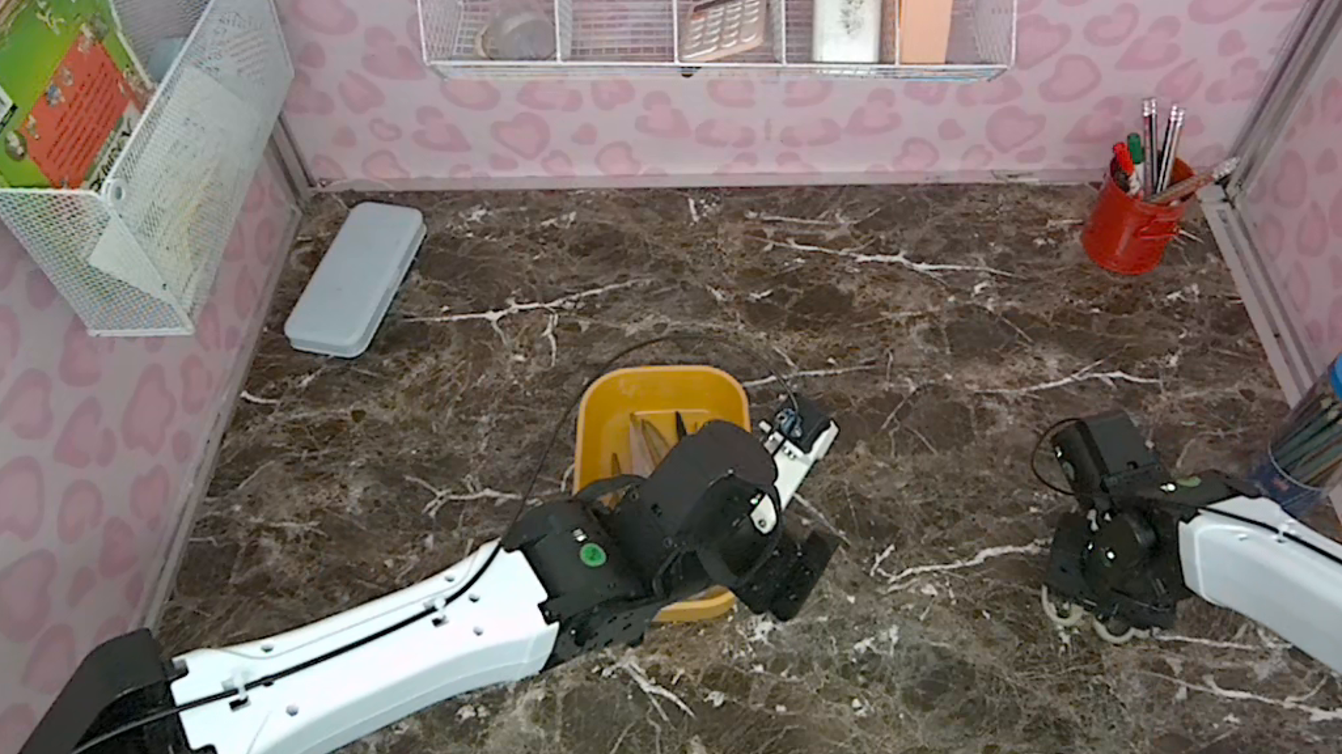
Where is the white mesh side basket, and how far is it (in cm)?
(105, 104), 79.5 cm
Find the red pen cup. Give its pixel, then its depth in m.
(1126, 234), 1.129 m
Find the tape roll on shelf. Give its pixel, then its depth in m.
(512, 35), 0.946 m
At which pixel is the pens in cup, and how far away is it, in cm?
(1143, 164), 110.5 cm
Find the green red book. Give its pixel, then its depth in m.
(46, 97), 0.729 m
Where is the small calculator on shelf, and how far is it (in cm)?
(736, 20), 95.9 cm
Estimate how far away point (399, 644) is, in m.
0.484
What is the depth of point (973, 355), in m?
1.069
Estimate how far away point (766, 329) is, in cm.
109.1
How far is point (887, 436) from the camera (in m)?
1.005
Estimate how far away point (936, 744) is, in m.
0.819
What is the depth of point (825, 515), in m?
0.949
